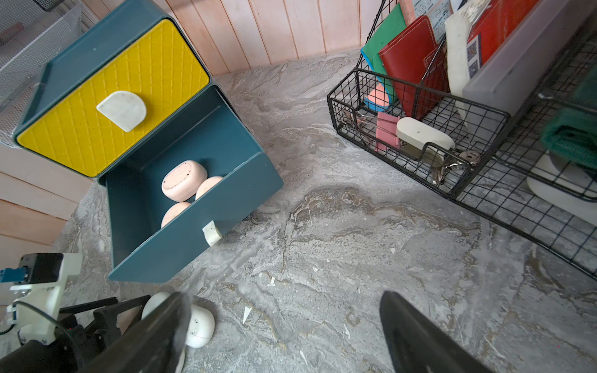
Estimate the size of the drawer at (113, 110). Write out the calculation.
Physical span ~ 18.1 cm
Edge pixels: (52, 160), (190, 48)
Span in the image = sqrt((190 - 52)**2 + (160 - 48)**2) = 178 px
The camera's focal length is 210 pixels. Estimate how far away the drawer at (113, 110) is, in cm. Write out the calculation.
Depth = focal length * physical span / span in the image = 210 * 18.1 / 178 = 21.4 cm
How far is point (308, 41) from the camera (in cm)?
48.7
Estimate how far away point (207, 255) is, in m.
0.336
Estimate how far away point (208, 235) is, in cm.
21.1
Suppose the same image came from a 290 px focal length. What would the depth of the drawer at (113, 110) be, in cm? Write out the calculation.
Depth = focal length * physical span / span in the image = 290 * 18.1 / 178 = 29.5 cm
